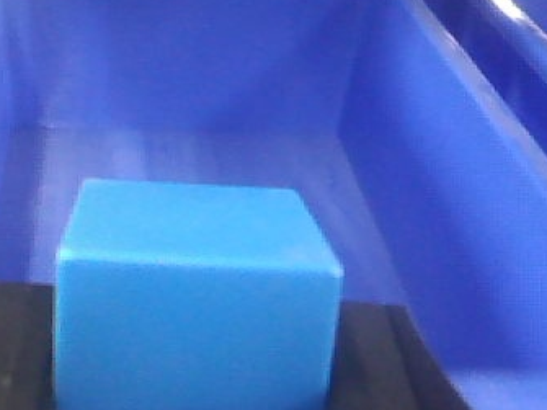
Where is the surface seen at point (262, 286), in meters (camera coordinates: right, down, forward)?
(-0.001, 0.009, 0.094)

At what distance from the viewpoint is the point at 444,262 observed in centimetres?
55.3

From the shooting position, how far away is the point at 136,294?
0.303 ft

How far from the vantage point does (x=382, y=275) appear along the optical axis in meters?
0.627

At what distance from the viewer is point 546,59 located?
0.587m

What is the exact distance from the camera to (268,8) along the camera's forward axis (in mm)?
698

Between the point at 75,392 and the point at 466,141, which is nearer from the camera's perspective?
the point at 75,392

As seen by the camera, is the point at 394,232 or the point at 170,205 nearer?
the point at 170,205

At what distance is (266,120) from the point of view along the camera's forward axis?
758mm

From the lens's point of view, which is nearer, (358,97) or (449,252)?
(449,252)

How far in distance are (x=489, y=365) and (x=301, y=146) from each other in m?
0.321

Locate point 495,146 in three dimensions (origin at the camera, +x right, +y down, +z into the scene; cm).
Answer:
(12.8, -3.5, 49.1)

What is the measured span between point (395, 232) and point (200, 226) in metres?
0.542

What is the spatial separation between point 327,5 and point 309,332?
0.638 meters

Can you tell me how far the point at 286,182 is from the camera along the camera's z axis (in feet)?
2.314

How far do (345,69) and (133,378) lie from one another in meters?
0.666

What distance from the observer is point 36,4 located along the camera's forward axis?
0.660 metres
